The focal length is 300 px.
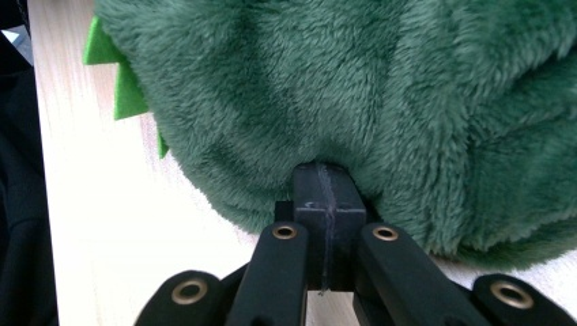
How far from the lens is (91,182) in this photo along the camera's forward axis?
0.14 m

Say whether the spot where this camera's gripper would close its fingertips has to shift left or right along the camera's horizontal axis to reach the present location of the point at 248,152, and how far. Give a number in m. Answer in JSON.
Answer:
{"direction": "left", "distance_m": 0.023}

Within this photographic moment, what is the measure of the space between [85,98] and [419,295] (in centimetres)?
18.7

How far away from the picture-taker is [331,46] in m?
0.08

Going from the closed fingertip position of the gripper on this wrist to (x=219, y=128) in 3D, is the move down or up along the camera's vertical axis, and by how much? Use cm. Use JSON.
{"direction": "up", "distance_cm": 2.0}

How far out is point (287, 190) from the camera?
9.9 cm

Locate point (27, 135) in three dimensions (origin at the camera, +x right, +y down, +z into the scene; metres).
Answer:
(-0.223, -0.025, 0.252)

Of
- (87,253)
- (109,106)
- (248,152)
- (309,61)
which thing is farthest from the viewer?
(109,106)

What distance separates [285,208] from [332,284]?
2.5 cm

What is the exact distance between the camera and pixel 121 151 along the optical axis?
146 mm

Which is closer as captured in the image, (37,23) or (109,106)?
(109,106)

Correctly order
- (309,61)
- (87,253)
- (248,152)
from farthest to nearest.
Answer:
(87,253) > (248,152) > (309,61)

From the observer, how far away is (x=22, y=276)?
19.8 centimetres

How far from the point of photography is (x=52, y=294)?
198 millimetres

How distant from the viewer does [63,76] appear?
0.17 metres

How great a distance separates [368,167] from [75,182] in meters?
0.14

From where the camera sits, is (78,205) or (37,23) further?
(37,23)

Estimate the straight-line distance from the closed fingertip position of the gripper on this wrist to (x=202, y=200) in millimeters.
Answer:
49

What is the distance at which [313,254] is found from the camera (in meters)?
0.08

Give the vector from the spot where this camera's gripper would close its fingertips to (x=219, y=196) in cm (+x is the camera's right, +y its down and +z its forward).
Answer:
(-3.5, 0.4, 0.2)

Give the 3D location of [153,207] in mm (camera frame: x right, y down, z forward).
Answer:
(-60, 19, 131)

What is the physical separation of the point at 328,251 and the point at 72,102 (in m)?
0.17

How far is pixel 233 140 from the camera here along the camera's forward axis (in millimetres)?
103

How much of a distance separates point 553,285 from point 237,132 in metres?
0.11

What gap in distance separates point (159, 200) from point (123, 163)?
30 millimetres

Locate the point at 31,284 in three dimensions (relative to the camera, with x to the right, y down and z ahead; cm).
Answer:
(-17.4, 8.2, 20.0)
